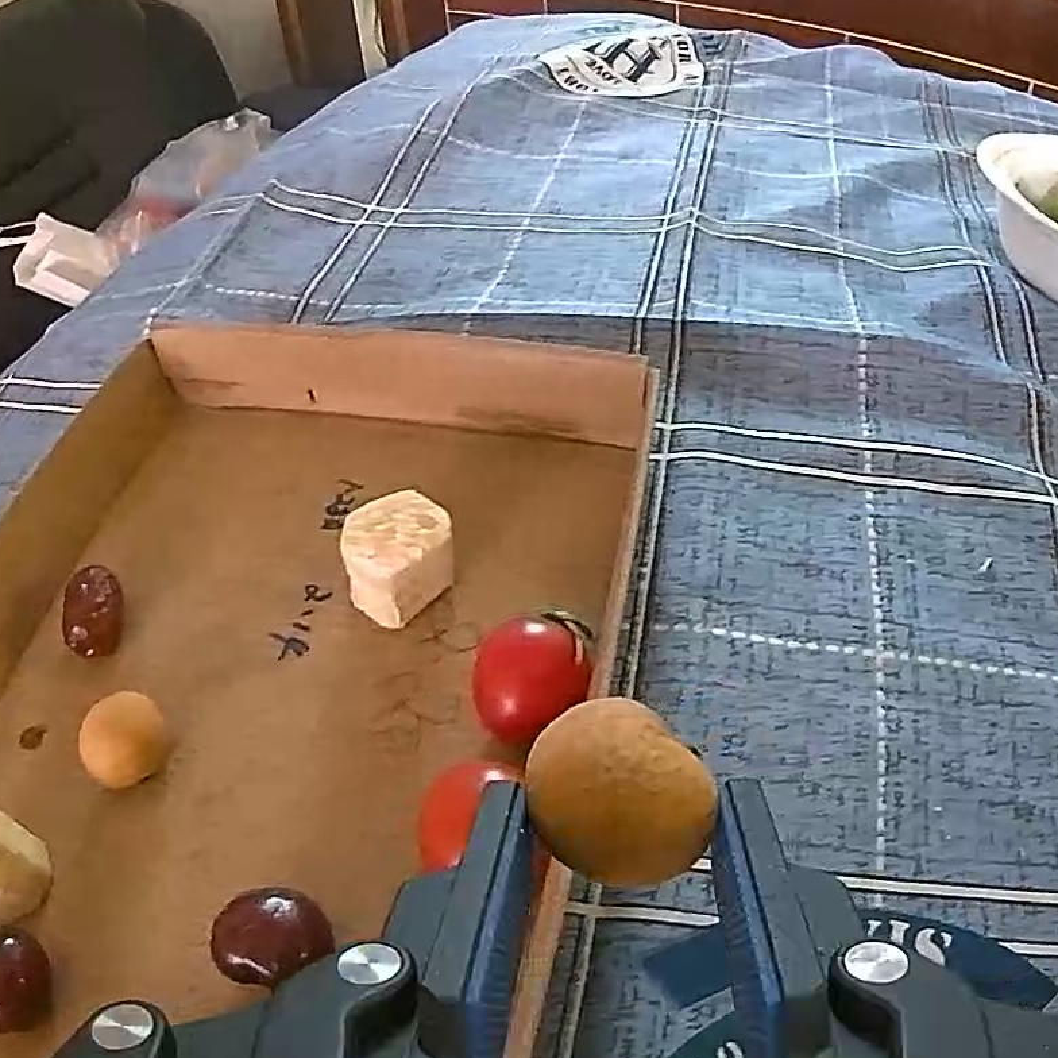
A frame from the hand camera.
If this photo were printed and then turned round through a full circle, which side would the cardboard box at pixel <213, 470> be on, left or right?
left

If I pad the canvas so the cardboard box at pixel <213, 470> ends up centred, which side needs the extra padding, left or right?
left

